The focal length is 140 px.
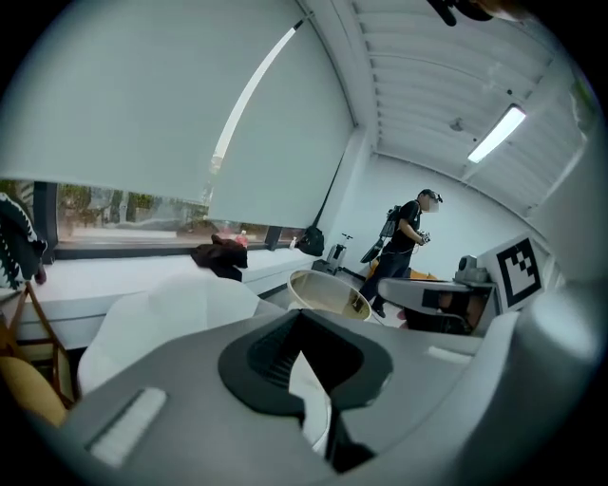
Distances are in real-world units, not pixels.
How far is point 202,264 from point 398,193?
344.4 centimetres

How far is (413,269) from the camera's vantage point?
2.524 metres

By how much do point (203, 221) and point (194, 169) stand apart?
409mm

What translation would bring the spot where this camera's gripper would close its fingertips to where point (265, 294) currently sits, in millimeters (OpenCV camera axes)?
(-340, 477, 1188)

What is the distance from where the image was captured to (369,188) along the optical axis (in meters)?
2.841

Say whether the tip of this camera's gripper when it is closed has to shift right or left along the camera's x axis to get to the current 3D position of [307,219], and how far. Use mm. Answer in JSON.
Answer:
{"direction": "right", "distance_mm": 87}

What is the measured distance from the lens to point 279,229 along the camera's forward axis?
4.891ft

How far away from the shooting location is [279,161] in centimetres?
103.4

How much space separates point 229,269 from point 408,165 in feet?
12.186

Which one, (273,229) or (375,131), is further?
(375,131)

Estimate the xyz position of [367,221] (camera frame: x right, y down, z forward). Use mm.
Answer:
(1442, -388, 2894)

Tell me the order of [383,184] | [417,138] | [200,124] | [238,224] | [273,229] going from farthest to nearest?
[383,184] → [417,138] → [273,229] → [238,224] → [200,124]

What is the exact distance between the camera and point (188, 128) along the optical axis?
0.456 meters

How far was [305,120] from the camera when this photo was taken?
3.407 ft

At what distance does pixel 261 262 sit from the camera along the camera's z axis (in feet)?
3.803

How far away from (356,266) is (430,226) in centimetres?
183.1

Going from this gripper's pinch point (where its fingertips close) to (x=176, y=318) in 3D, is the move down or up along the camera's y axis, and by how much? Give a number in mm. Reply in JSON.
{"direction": "down", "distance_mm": 247}

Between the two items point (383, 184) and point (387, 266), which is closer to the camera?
point (387, 266)

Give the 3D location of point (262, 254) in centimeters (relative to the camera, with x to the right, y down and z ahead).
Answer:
(-35.3, 14.4, 131.6)

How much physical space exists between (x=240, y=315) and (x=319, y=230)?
1755mm

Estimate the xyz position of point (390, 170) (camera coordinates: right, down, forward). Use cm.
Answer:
(198.0, -151.5, 263.1)

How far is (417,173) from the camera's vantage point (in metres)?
2.403

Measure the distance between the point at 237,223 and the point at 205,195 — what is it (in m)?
0.481

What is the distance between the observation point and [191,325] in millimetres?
431

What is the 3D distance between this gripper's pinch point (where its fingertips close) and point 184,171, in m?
0.806

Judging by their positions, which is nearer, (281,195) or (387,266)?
(281,195)

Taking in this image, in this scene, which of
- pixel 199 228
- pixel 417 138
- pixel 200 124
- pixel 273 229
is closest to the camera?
pixel 200 124
